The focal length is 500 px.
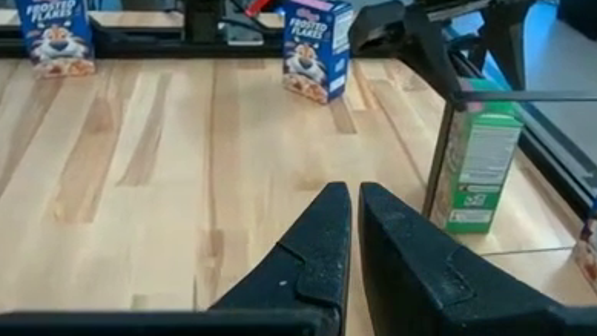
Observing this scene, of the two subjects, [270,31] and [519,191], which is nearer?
[519,191]

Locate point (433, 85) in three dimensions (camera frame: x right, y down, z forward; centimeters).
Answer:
(10.9, -6.7, 39.9)

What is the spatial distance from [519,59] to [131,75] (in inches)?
18.65

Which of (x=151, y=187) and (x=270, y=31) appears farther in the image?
(x=270, y=31)

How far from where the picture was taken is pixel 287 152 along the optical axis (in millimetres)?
539

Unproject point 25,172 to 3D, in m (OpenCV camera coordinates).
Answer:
(-0.259, 0.004, 0.485)

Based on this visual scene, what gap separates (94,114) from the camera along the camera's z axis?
0.575 meters

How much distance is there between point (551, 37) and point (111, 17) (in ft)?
10.657

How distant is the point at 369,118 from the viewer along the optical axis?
0.602 meters

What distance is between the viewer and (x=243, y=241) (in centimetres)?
43.1

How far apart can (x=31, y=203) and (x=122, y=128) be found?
134 millimetres

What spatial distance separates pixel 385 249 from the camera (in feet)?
0.265

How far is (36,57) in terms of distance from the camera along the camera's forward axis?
61.4 cm

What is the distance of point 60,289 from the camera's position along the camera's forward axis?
1.252ft

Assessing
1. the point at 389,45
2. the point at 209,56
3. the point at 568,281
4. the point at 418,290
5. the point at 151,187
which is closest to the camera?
the point at 418,290

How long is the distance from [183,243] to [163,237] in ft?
0.060

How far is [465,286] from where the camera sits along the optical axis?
65mm

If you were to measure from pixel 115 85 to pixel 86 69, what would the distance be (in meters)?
0.048

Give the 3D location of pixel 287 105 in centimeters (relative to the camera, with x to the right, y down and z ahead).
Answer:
(-1.3, -7.8, 61.8)

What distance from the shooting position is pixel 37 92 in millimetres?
606

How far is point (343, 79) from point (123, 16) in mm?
413

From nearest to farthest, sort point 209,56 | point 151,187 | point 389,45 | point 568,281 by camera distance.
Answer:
point 568,281
point 389,45
point 151,187
point 209,56

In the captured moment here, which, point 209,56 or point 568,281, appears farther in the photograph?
point 209,56
